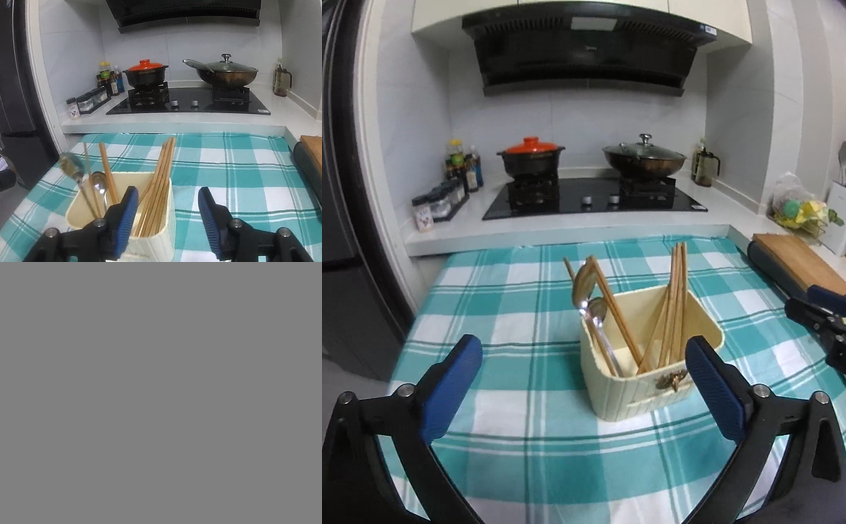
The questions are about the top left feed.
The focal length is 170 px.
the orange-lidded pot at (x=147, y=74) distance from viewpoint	79.2 cm
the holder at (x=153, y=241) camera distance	17.3 cm
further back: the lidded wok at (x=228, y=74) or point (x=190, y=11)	point (x=190, y=11)
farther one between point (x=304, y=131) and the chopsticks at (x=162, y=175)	point (x=304, y=131)
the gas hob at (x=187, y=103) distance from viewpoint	75.5 cm
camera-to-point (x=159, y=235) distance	17.3 cm
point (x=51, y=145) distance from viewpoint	76.3 cm
